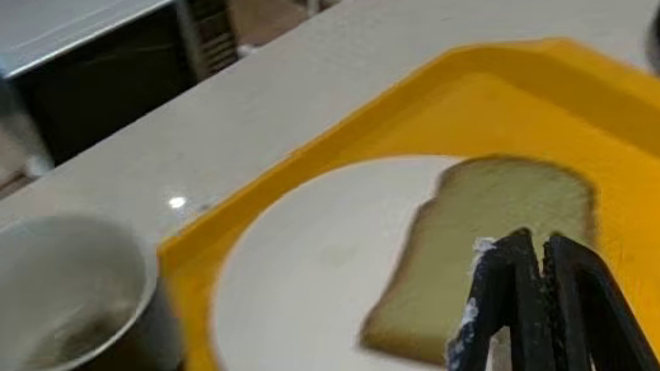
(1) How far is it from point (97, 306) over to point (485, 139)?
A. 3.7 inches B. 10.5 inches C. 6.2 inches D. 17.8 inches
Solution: B
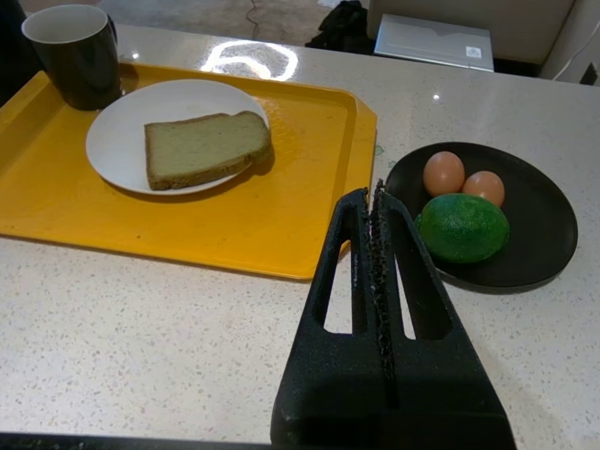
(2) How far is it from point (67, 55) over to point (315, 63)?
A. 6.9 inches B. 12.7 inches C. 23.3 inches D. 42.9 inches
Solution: B
